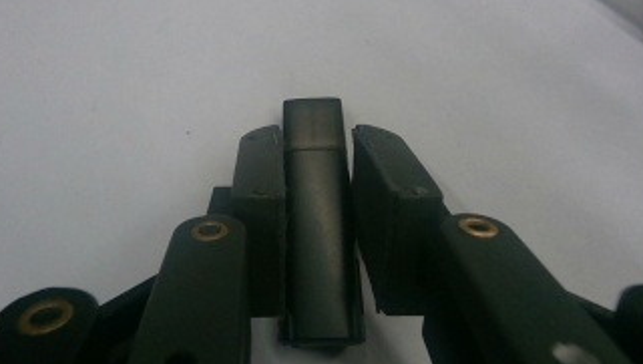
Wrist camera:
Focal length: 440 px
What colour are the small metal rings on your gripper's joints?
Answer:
Brassy gold
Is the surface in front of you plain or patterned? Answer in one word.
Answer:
Plain
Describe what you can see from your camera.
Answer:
My two gripper fingers reach in from the bottom of the view, on either side of an upright-looking, long rectangular object with a seam near its far end. Beyond them there is only a pale background with nothing else standing out.
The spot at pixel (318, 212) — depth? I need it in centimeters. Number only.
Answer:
9.4
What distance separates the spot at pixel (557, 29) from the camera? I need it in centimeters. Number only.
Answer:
13.9
